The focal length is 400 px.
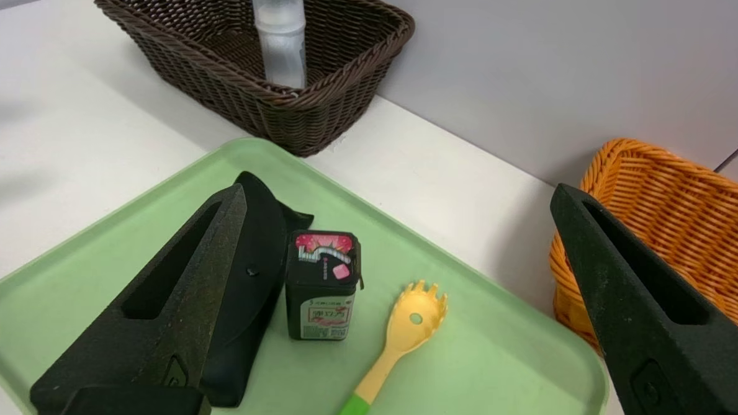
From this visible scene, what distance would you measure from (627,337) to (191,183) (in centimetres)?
36.1

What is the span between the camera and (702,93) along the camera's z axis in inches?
12.31

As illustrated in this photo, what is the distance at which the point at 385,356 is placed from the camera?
0.272m

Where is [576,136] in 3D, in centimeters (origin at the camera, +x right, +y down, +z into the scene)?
(19.8, -6.8, 38.8)

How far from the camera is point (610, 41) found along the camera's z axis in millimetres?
327

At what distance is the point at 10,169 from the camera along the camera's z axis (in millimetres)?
357

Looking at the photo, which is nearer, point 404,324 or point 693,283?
point 404,324

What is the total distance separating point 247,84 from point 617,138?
1.069 ft

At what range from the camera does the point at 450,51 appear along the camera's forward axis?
412 millimetres

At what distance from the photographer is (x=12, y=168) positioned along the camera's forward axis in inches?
14.09

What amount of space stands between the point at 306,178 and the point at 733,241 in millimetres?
370

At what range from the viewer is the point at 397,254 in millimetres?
344

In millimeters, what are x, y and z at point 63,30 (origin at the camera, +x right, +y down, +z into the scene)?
(-398, -230, 516)

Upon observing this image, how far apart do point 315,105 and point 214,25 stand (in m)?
0.298

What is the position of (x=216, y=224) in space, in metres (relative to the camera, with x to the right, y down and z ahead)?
(-0.037, 0.004, 0.096)

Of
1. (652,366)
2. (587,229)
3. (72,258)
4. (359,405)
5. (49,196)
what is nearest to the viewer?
(652,366)

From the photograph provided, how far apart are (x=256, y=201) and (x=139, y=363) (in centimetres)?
25.9

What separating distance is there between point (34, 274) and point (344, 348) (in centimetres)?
23.4

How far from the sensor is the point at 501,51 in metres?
0.383

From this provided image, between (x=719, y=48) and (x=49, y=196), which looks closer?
(x=719, y=48)

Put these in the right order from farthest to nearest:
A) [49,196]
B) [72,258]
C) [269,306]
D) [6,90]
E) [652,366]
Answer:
[6,90]
[49,196]
[72,258]
[269,306]
[652,366]

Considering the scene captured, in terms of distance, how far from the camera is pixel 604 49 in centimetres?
33.2

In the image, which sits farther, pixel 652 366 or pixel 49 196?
pixel 49 196
